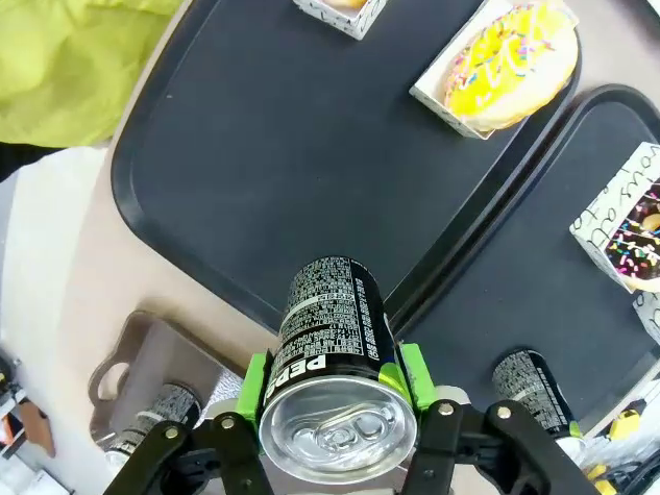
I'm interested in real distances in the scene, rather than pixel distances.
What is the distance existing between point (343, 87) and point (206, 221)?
0.145 meters

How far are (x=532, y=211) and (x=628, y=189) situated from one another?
8.2cm

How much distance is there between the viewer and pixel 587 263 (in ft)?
0.862

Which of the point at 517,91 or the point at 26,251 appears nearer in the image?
the point at 517,91

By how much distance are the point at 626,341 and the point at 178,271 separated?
42.6 centimetres

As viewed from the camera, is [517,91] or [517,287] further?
[517,287]

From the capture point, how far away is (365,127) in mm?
251

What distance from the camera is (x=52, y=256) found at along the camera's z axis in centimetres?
134.2

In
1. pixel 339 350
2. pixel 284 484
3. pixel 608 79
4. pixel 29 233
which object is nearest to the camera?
pixel 339 350

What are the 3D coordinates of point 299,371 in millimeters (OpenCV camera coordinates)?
(-10, 39, 115)

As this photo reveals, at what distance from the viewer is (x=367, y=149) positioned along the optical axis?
10.05 inches

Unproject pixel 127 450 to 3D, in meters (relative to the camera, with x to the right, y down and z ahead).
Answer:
(-0.163, 0.164, 0.243)

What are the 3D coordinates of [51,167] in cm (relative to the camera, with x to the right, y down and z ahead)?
(-111.6, -32.7, 120.5)

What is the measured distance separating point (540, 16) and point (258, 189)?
0.714 ft

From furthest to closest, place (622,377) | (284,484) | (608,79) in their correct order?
(284,484) → (622,377) → (608,79)

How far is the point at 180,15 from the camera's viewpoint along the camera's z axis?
23.0 cm

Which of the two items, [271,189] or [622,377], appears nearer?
[271,189]

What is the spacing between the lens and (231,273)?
30.0cm

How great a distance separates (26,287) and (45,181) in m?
0.603

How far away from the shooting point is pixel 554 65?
5.50 inches

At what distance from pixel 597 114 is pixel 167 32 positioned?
0.332m

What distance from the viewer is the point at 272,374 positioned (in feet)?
0.424

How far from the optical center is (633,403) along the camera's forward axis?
0.469m
